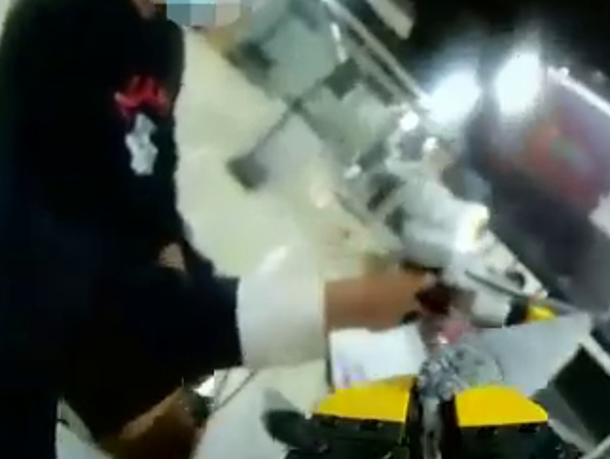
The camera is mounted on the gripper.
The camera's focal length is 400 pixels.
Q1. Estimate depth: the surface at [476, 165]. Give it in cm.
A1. I'd say 74.8 centimetres.

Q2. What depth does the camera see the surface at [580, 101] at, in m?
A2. 0.617 metres or so.

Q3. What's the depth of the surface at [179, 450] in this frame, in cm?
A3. Looks like 53.4 centimetres.

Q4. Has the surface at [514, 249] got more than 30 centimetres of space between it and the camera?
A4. yes

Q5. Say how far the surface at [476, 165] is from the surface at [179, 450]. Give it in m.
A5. That's roughly 0.755 metres.

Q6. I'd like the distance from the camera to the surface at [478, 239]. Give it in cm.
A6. 35.8 centimetres.

